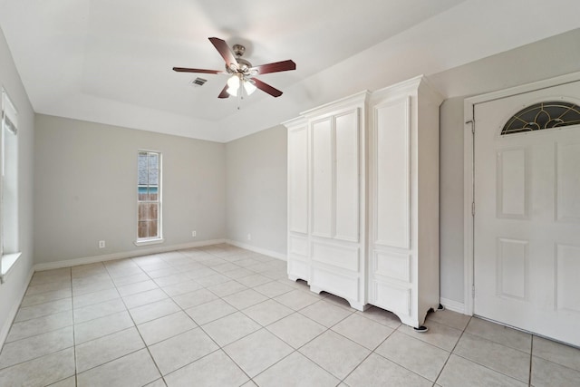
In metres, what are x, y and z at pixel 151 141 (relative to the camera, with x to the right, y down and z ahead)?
(-2.87, -1.07, 4.98)

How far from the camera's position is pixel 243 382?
161 cm

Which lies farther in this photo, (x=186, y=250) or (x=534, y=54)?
(x=186, y=250)

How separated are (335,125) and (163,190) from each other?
407 cm

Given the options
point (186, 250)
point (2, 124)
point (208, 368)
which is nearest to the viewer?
point (208, 368)

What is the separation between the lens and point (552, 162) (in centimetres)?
206

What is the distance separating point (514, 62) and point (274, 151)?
348cm

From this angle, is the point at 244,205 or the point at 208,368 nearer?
the point at 208,368

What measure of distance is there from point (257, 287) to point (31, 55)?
11.8ft

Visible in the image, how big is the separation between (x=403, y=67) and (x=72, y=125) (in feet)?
17.2

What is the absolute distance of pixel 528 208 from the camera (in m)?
2.17

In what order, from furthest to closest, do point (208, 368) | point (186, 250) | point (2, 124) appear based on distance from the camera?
point (186, 250) → point (2, 124) → point (208, 368)

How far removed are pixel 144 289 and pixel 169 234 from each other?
220 cm

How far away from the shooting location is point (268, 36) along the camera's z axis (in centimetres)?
265

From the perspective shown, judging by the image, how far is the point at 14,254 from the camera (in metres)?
2.70

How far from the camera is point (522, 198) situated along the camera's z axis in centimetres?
220

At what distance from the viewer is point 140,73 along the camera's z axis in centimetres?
341

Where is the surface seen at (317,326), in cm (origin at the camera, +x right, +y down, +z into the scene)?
(26, 127, 229)

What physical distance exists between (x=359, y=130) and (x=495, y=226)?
163 cm

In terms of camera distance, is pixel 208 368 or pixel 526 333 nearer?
pixel 208 368

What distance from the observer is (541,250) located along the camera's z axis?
2.11m

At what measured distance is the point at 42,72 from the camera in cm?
288

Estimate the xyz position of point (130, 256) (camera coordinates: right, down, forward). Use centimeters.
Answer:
(-314, 123, 471)
